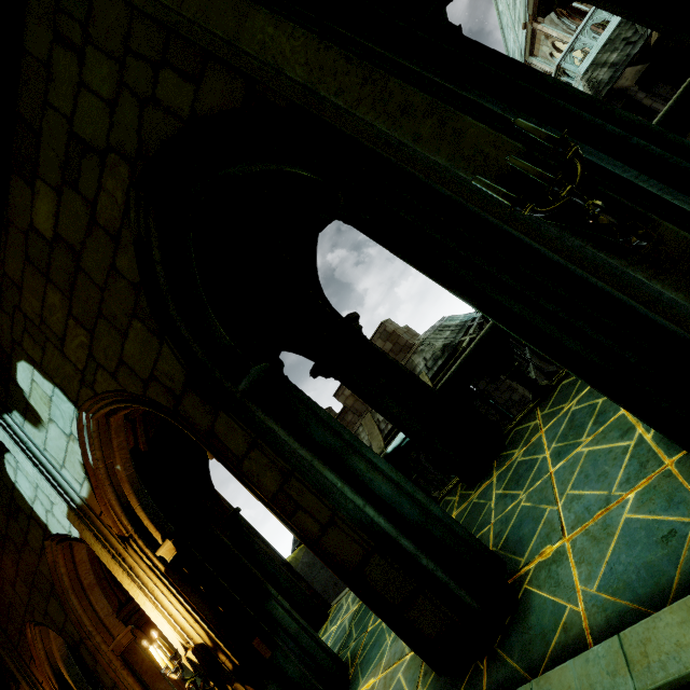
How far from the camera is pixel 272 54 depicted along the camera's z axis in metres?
2.24

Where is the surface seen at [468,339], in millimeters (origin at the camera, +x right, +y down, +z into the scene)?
(5473, -263, 15297)

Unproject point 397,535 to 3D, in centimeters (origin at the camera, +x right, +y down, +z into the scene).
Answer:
(44, 159, 288)

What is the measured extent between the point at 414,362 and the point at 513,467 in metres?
11.4

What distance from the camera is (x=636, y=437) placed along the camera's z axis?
287 cm

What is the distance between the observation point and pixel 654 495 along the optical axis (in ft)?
7.61

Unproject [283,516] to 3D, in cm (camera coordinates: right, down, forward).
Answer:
(-60, 167, 335)

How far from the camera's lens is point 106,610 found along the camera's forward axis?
599 cm

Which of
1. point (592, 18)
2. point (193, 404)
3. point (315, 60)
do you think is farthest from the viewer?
point (592, 18)

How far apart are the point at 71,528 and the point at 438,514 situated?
5402 mm

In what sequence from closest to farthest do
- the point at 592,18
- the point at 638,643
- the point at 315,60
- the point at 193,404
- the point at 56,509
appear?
the point at 638,643, the point at 315,60, the point at 193,404, the point at 56,509, the point at 592,18

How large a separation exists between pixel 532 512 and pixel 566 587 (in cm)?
106

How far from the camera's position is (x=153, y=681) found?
18.4ft

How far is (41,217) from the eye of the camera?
3871 millimetres

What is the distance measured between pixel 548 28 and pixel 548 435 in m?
22.4

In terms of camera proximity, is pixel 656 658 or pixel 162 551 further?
pixel 162 551

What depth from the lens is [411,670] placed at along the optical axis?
11.3ft

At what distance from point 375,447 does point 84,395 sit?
13.8m

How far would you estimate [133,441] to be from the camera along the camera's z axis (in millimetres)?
4988

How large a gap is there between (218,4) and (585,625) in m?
4.64

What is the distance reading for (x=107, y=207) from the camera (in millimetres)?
3398

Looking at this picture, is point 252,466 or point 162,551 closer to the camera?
point 252,466

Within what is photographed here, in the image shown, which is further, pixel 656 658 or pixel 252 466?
pixel 252 466
